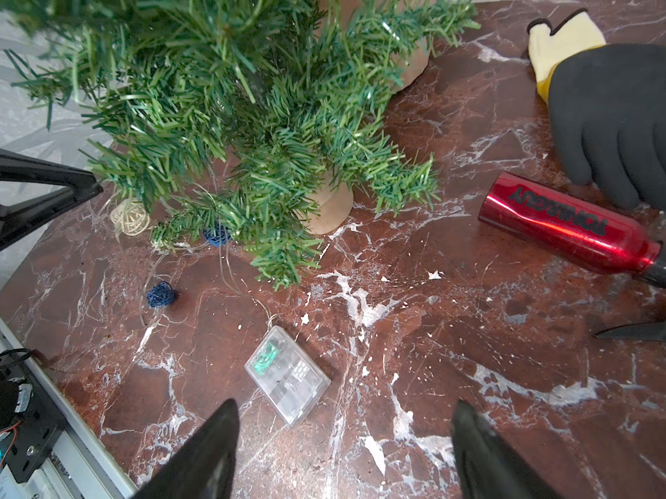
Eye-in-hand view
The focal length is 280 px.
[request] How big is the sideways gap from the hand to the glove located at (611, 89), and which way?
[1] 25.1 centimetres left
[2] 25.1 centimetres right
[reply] [2] 25.1 centimetres right
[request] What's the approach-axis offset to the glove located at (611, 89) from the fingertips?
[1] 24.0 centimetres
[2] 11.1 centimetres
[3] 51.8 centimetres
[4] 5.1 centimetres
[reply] [1] 24.0 centimetres
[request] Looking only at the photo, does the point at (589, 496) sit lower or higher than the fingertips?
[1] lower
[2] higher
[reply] [1] lower
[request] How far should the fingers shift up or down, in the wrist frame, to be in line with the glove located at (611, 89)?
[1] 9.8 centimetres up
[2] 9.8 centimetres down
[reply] [1] 9.8 centimetres up
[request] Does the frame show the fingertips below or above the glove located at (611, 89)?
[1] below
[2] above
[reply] [1] below
